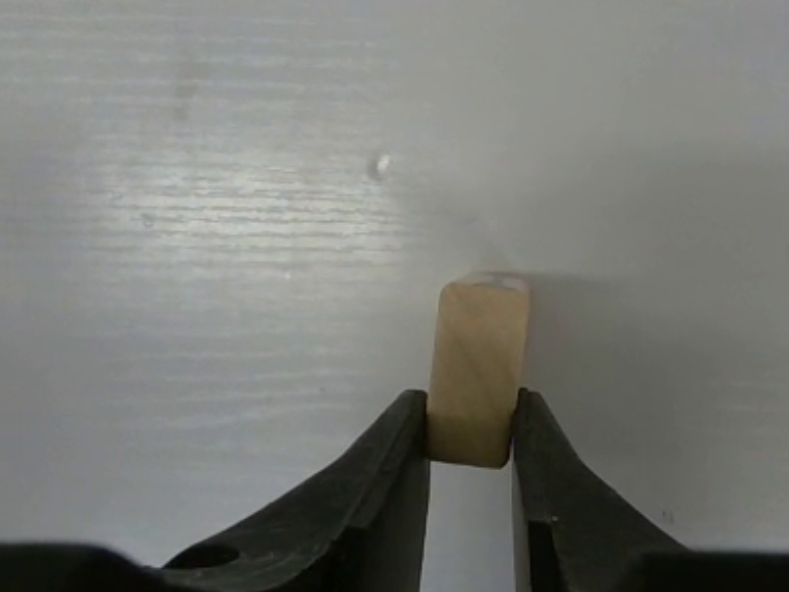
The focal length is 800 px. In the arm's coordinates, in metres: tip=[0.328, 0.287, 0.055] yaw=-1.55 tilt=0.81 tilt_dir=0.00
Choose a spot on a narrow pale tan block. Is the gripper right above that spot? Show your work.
Narrow pale tan block: pixel (480, 335)
Going straight down, the gripper lands at: (469, 411)
Error right in the picture ≈ 0.002 m
Error up in the picture ≈ 0.016 m
Picture right, in the arm's axes = (cos(yaw), sin(yaw)) = (cos(-1.55), sin(-1.55)) = (0.021, -1.000)
Picture up, in the arm's axes = (-sin(yaw), cos(yaw)) = (1.000, 0.021)
Move = error right × picture right + error up × picture up = 0.002 × (0.021, -1.000) + 0.016 × (1.000, 0.021) = (0.016, -0.002) m
Target = tip + move = (0.328, 0.287) + (0.016, -0.002) = (0.344, 0.285) m
Length of the move = √(0.016² + (-0.002)²) = 0.016 m
Lined up (within 0.02 m)? 0.016 < 0.02, so yes
